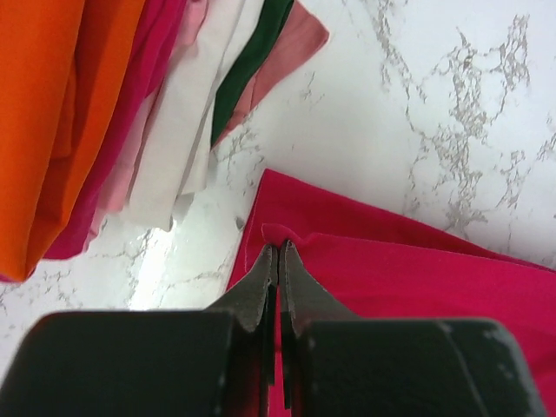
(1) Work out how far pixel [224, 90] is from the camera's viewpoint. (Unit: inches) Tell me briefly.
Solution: Around 7.5 inches.
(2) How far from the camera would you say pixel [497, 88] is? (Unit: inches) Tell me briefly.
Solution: 9.5 inches from the camera.
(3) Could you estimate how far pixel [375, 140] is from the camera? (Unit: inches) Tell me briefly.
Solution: I'd estimate 9.1 inches.
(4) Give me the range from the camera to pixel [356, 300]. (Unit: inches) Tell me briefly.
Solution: Roughly 9.1 inches from the viewpoint.
